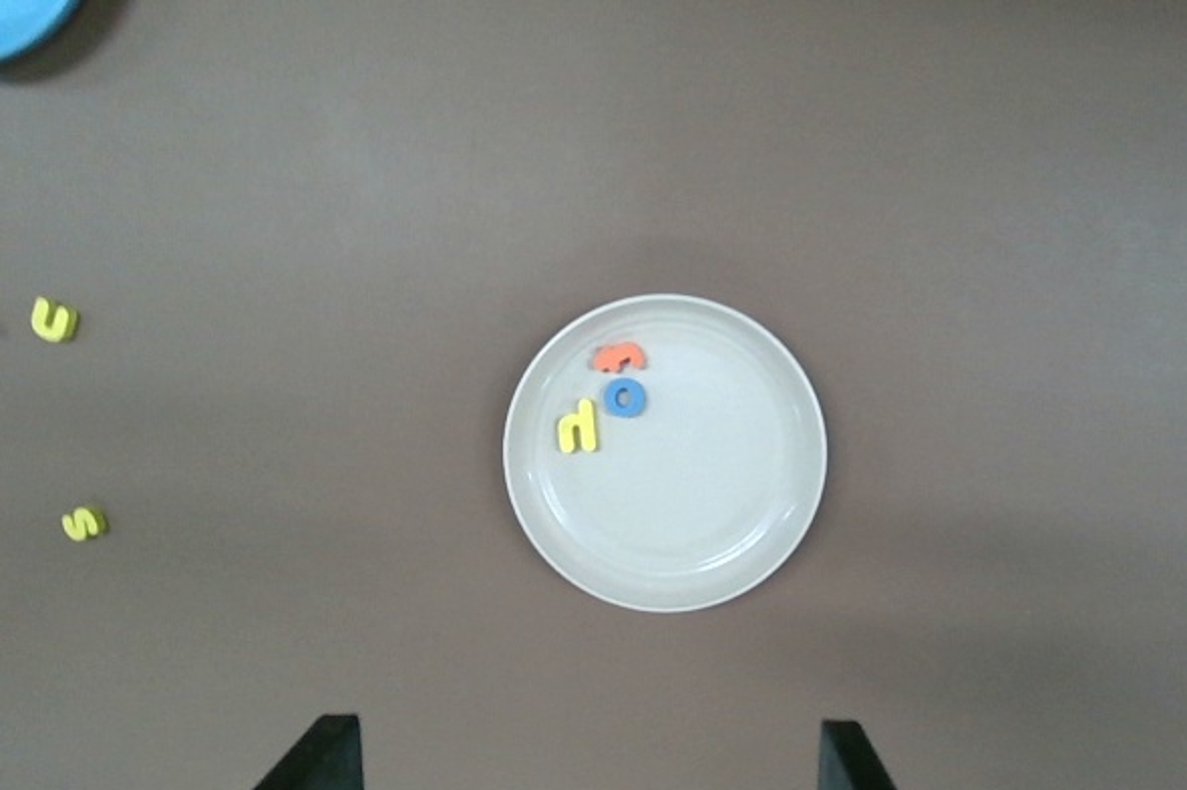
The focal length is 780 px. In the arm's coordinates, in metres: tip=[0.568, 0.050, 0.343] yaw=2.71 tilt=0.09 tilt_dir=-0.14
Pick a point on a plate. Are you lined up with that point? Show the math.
Plate: pixel (664, 455)
Going straight down, the gripper lands at: (671, 471)
Error right in the image ~ -0.004 m
Error up in the image ~ 0.010 m
Image right, in the arm's axes = (cos(yaw), sin(yaw)) = (cos(2.71), sin(2.71)) = (-0.908, 0.418)
Image up, in the arm's axes = (-sin(yaw), cos(yaw)) = (-0.418, -0.908)
Move = error right * image right + error up * image up = -0.004 * (-0.908, 0.418) + 0.010 * (-0.418, -0.908) = (-0.001, -0.011) m
Goal = tip + move = (0.568, 0.050) + (-0.001, -0.011) = (0.567, 0.039) m
Length of the move = sqrt((-0.001)**2 + (-0.011)**2) = 0.011 m
Lined up (within 0.02 m)? 0.011 < 0.02, so yes
